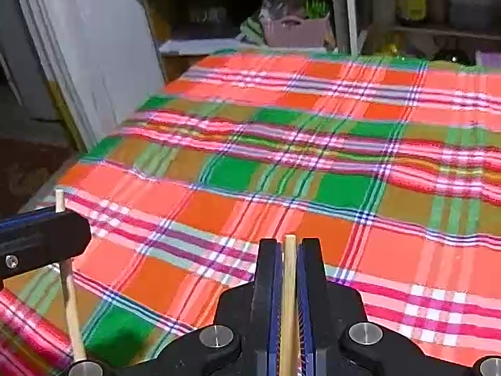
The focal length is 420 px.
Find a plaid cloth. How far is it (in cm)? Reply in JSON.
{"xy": [444, 189], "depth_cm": 34.5}
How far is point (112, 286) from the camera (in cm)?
30.9
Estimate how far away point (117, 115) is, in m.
1.441
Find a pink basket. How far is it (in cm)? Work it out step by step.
Location: (292, 31)
Edge pixels: (264, 32), (331, 31)
Span in pixels = sqrt((331 - 264)**2 + (32 - 31)**2) = 67 px
Real span ~ 21.4 cm
Distance = focal length * real span / span in pixels = 420 * 21.4 / 67 = 134.1 cm
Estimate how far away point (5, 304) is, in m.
0.299
